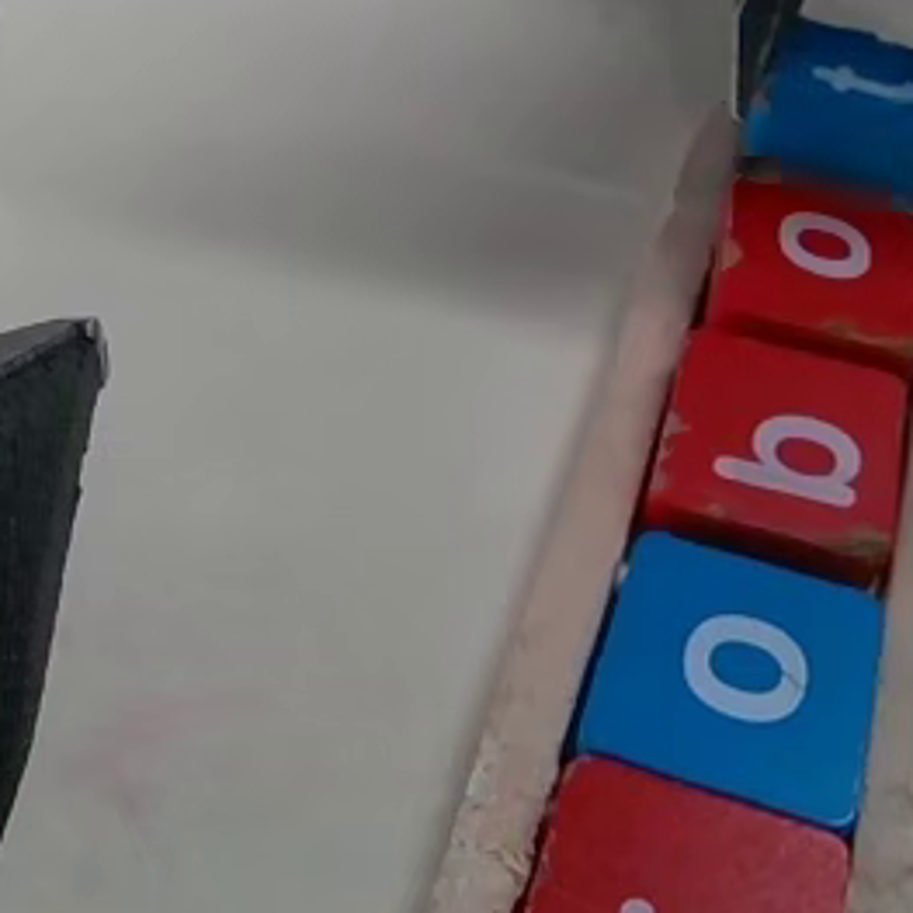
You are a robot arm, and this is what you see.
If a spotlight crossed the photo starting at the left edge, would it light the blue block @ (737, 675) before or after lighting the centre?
after

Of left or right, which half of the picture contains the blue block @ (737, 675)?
right

